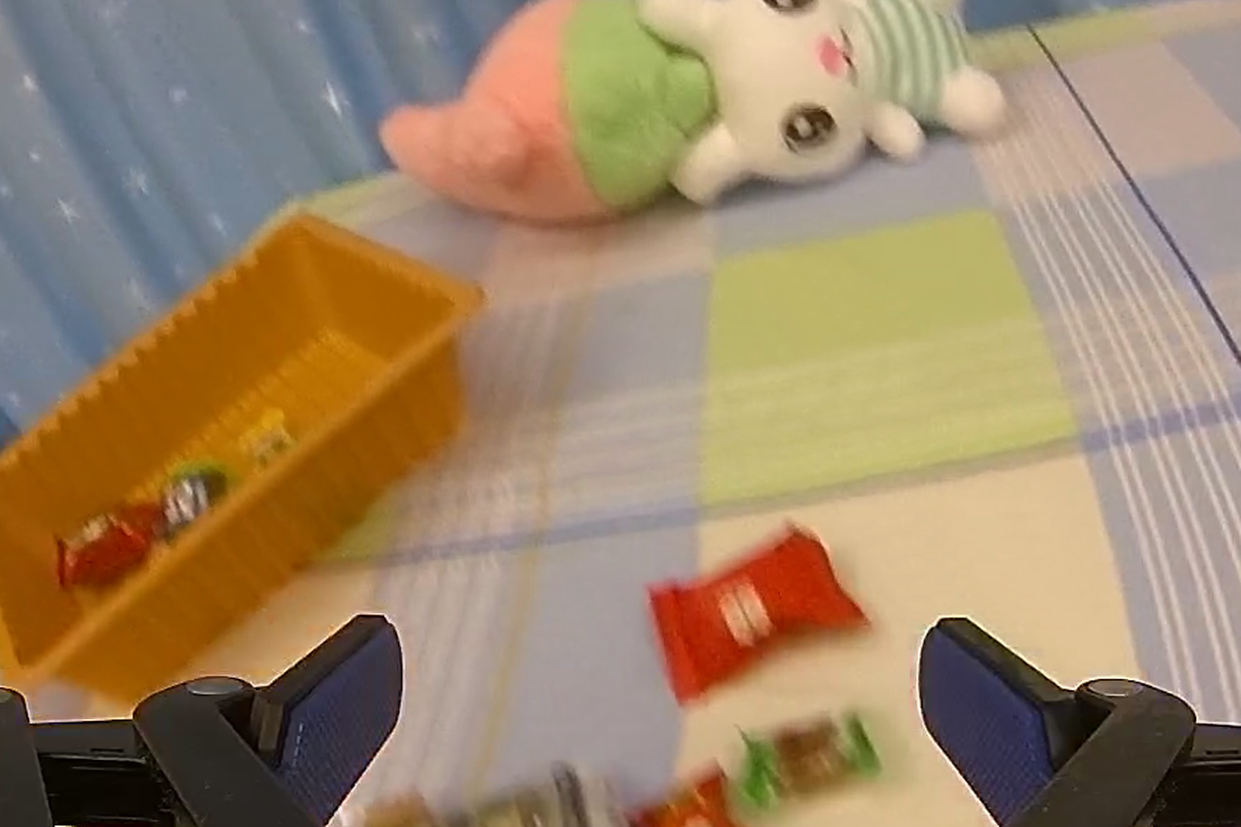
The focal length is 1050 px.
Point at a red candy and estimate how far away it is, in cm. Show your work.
Location: (721, 625)
Opposite edges: (661, 647), (833, 573)
Apparent span = sqrt((833 - 661)^2 + (647 - 573)^2) = 187 px
Physical span ≈ 6.3 cm
Depth = focal length * physical span / apparent span = 1050 * 6.3 / 187 = 35.4 cm
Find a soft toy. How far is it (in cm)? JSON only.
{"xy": [575, 120], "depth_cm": 54.2}
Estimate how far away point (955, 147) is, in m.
0.559
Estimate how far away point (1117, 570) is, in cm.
31.6
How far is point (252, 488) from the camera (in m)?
0.400
